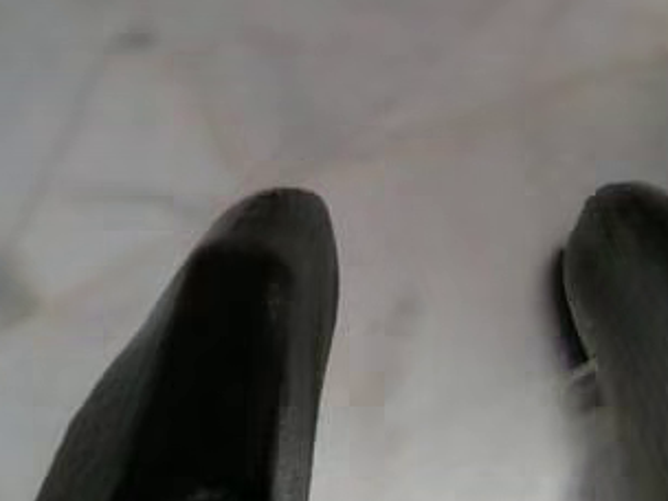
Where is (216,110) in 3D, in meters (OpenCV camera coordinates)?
(-0.098, -0.118, 0.757)

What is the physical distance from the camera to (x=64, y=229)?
2.583ft

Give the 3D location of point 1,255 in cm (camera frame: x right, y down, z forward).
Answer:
(-28.8, 0.4, 80.1)

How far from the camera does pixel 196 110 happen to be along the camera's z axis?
0.76m

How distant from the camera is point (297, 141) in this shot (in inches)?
28.92

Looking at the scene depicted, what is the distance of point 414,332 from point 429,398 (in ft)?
0.17

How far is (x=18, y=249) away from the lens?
797mm

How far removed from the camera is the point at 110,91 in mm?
779

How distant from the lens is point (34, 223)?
0.79m

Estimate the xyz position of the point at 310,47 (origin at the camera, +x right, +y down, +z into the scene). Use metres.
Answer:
(-0.019, -0.170, 0.742)

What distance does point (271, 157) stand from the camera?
29.12 inches

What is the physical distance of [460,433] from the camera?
2.232 feet

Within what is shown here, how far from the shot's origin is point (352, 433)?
70.2cm
